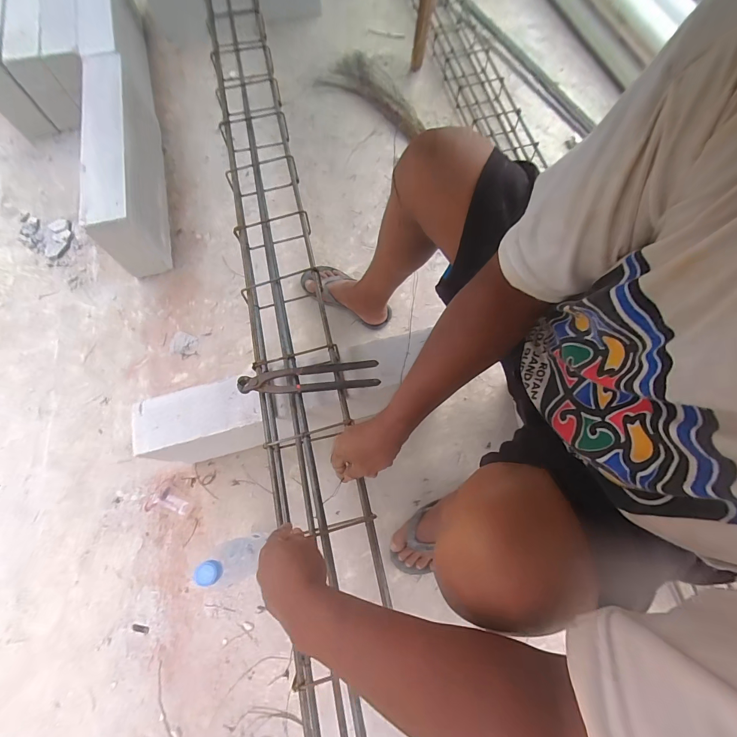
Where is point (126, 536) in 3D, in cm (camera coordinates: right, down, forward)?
(-52.5, 36.3, 75.0)

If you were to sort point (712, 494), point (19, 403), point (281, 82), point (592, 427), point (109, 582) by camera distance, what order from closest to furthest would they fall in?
point (712, 494), point (592, 427), point (109, 582), point (19, 403), point (281, 82)

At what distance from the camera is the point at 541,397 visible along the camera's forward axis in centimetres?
35.8

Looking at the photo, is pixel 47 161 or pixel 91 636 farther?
pixel 47 161

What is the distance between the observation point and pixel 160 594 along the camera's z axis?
71.0 cm

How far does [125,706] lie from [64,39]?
5.820ft

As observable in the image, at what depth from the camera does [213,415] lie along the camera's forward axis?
2.007 ft

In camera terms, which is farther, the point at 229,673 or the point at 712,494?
the point at 229,673

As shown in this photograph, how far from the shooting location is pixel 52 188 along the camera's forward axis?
1.087 metres

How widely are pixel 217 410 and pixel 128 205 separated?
0.574 m

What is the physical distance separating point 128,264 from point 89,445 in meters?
0.465

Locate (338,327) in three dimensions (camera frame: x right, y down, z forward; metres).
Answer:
(-0.074, -0.105, 0.863)

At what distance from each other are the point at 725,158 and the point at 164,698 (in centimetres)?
102.1

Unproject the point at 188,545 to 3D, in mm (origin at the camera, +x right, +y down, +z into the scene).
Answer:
(-384, 378, 738)

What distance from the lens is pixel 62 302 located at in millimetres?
952

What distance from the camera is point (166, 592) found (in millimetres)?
710

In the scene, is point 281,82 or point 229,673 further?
point 281,82

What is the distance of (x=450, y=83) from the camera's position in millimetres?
1127

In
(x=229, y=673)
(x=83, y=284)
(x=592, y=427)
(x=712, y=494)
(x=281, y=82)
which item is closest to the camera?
(x=712, y=494)

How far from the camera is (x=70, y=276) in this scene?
3.191 ft

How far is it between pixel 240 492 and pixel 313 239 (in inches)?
26.73

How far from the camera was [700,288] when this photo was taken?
195mm

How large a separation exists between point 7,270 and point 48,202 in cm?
25.9
